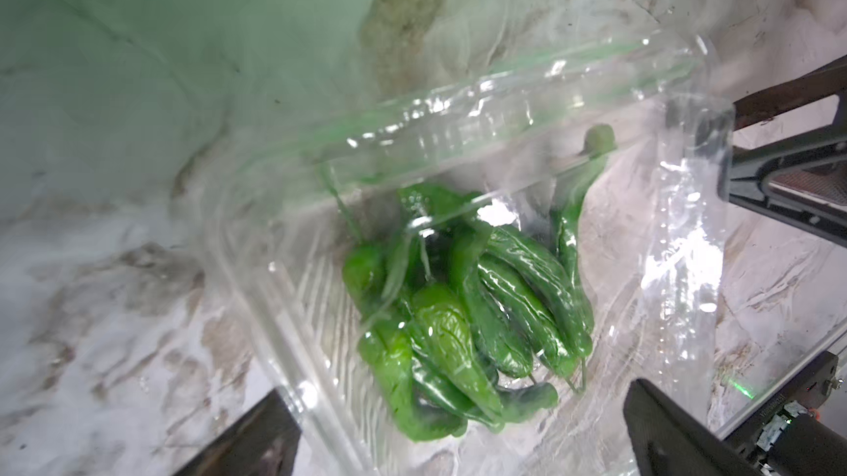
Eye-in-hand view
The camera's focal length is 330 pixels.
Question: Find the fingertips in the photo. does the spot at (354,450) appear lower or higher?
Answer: lower

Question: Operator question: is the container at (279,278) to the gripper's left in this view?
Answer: yes

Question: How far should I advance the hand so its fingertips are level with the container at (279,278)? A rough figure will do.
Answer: approximately 4 centimetres

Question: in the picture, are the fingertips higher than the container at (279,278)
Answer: no

